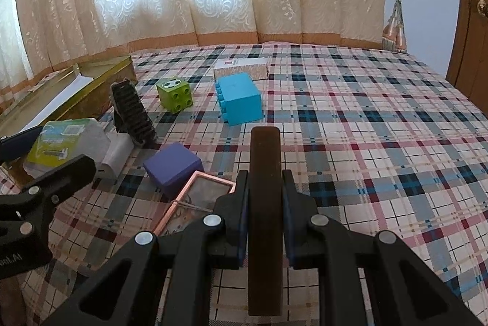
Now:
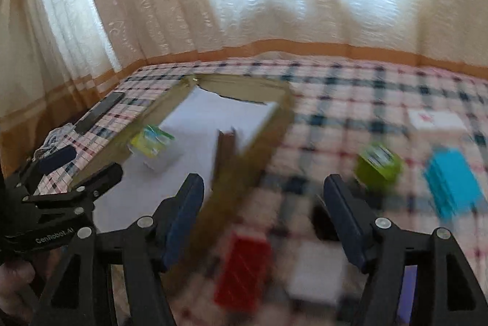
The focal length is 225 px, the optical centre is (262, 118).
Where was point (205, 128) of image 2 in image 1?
hidden
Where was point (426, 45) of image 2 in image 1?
[264, 23]
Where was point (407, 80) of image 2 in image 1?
[241, 51]
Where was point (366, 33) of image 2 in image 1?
[209, 22]
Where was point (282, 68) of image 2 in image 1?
[145, 58]
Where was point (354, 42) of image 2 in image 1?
[200, 30]
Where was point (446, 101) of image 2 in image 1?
[273, 59]
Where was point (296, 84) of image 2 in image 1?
[148, 66]
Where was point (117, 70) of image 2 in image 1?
[30, 78]
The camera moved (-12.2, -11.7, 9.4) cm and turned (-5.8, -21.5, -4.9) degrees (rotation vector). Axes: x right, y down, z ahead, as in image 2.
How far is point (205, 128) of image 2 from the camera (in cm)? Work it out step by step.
In image 1: hidden, so can't triangulate
Depth ≈ 32.4 cm
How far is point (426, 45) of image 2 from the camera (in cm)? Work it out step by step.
In image 1: (264, 23)
Lens distortion: too large to triangulate
Depth ≈ 33.5 cm
